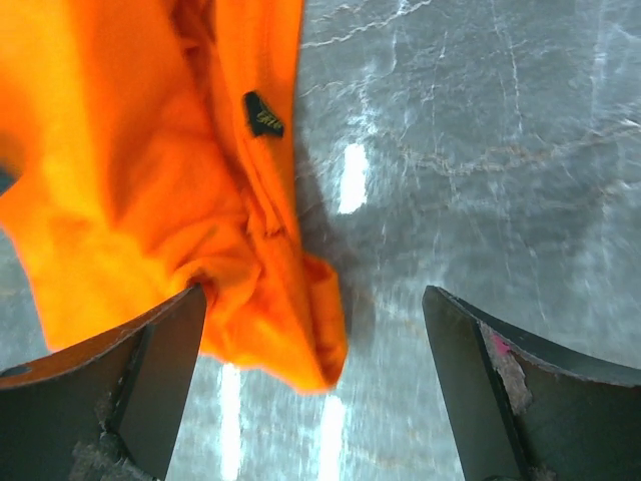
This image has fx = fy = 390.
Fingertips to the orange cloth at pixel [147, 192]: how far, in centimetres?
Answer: Distance from the claw tips to the orange cloth at pixel [147, 192] is estimated at 8.6 cm.
